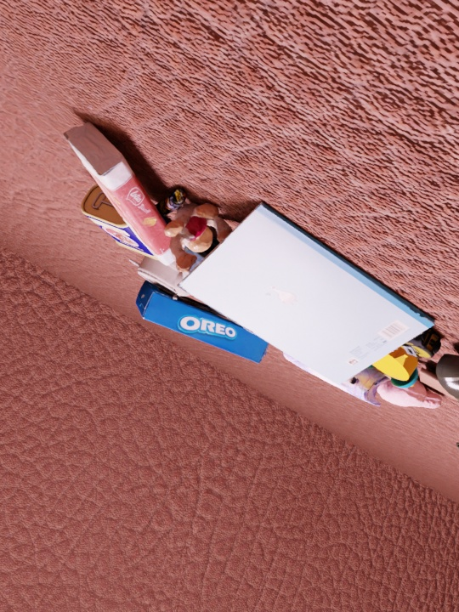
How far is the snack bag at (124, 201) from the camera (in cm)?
94.0
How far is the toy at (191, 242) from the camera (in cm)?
95.7
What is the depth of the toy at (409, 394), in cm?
130.2
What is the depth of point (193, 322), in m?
1.470
